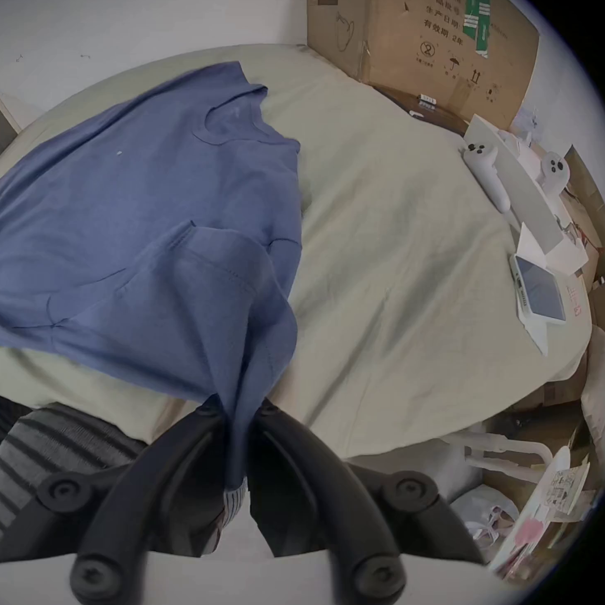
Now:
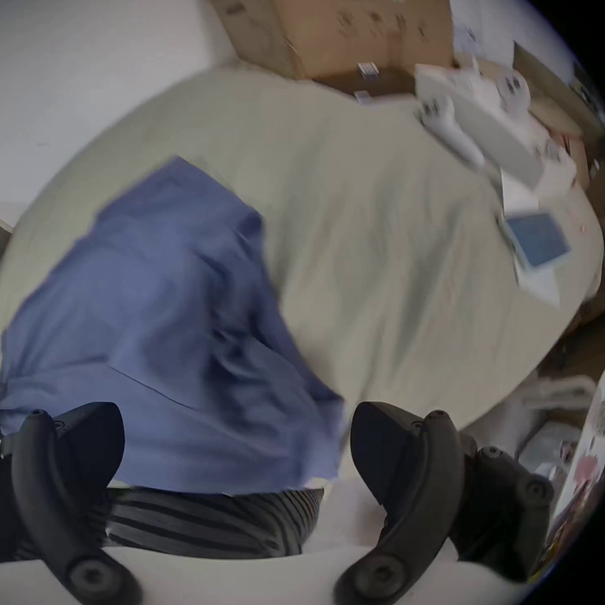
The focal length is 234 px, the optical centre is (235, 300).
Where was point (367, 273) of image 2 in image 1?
[383, 239]
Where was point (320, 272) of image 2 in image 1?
[336, 220]
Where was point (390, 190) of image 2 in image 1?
[421, 186]
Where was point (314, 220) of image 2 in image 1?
[342, 177]
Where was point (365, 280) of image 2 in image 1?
[381, 245]
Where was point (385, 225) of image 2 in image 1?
[410, 209]
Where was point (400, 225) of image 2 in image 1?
[424, 216]
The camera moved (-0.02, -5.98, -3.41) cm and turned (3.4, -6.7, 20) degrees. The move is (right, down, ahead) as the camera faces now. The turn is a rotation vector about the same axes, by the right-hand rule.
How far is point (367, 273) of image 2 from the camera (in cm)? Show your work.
Same point in image 1: (383, 239)
Lens distortion: too large to triangulate
Depth ~ 19.0 cm
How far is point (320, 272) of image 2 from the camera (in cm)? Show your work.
Same point in image 1: (336, 220)
Lens distortion: too large to triangulate
Depth ~ 20.6 cm
